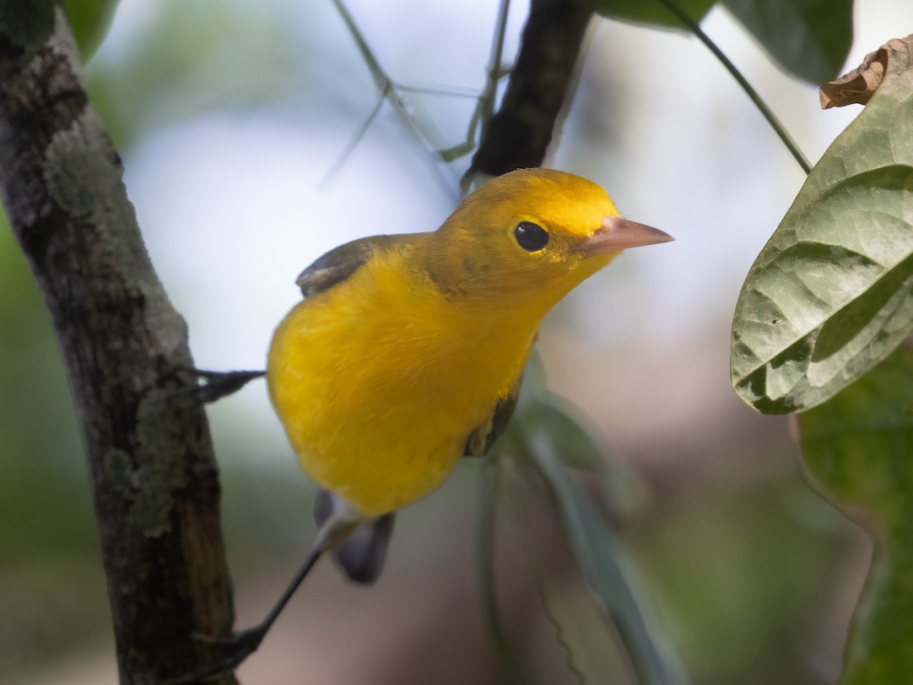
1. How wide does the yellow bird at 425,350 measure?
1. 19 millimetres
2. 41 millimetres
2. 41 millimetres
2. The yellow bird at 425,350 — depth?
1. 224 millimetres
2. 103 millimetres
1. 224 millimetres
